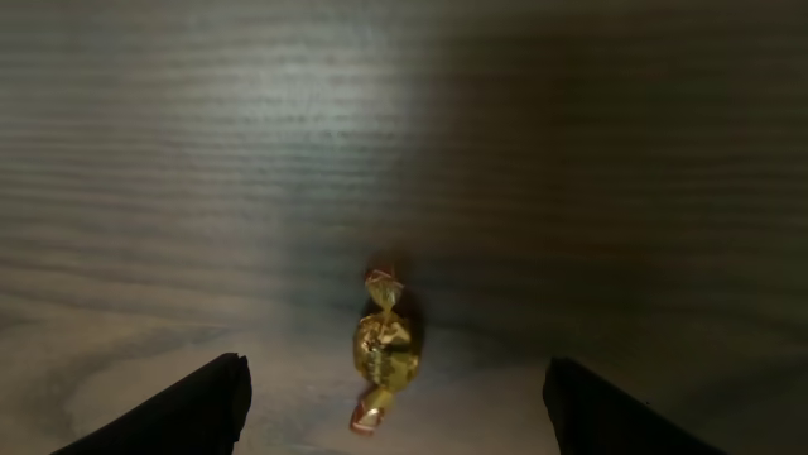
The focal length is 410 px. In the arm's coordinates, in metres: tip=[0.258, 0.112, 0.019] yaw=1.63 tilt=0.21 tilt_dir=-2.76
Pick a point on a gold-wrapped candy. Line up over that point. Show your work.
Gold-wrapped candy: pixel (385, 353)
Going straight down, the gripper lands at: (411, 295)
Gap right in the image: about -0.007 m
Gap up in the image: about -0.014 m
Image right, in the arm's axes = (cos(yaw), sin(yaw)) = (cos(1.63), sin(1.63)) = (-0.059, 0.998)
Image up, in the arm's axes = (-sin(yaw), cos(yaw)) = (-0.998, -0.059)
Move = gap right * image right + gap up * image up = -0.007 * (-0.059, 0.998) + (-0.014) * (-0.998, -0.059) = (0.014, -0.006) m
New position = tip + move = (0.258, 0.112) + (0.014, -0.006) = (0.272, 0.106) m
Distance to move = sqrt(0.014^2 + (-0.006)^2) = 0.015 m
Already lined up (within 0.02 m)? 0.015 < 0.02, so yes
